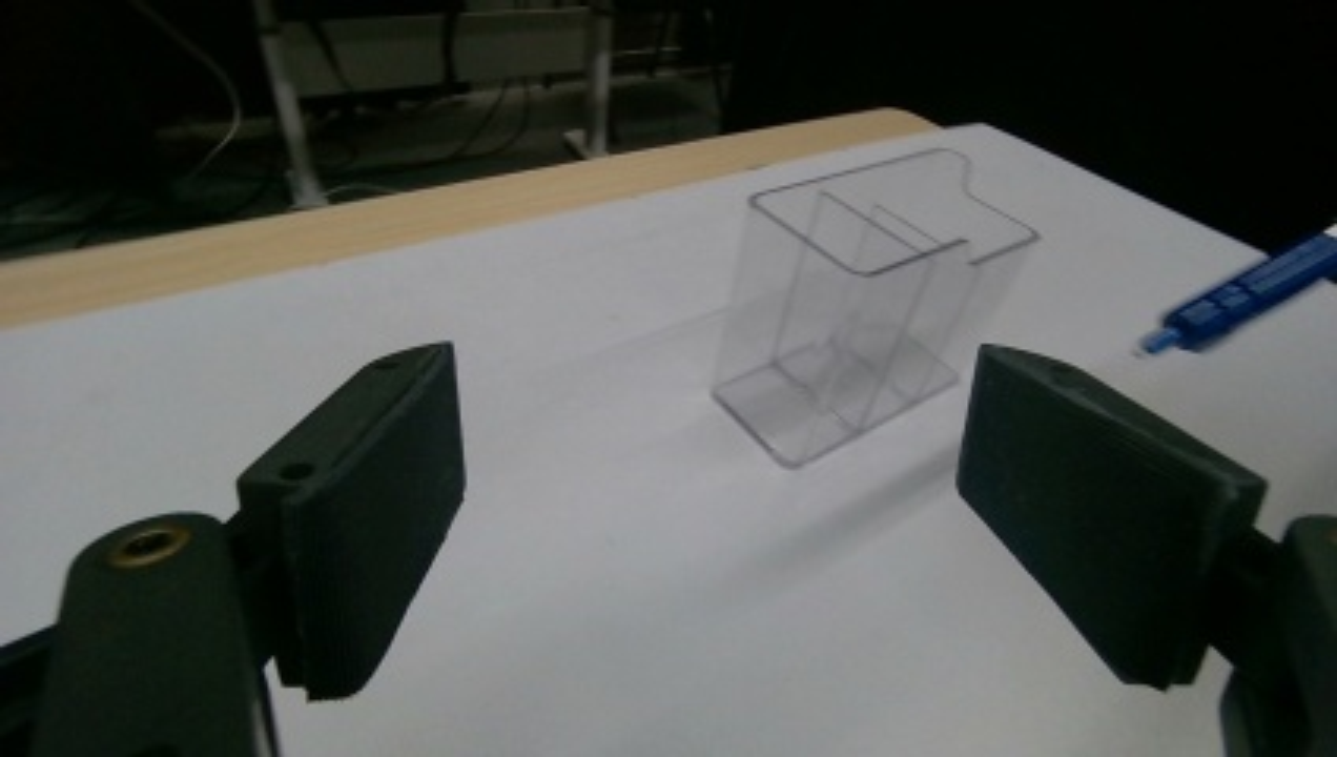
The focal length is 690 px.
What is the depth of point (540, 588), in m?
0.24
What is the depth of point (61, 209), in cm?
146.0
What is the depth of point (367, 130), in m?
1.91
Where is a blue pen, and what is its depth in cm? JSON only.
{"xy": [1206, 320], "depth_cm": 17.1}
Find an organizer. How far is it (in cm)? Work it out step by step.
Pixel: (875, 244)
Opposite edges: (729, 411), (970, 170)
Apparent span = sqrt((970 - 729)^2 + (411 - 170)^2) = 341 px
Actual span: about 16.2 cm
Depth = focal length * actual span / apparent span = 690 * 16.2 / 341 = 32.8 cm
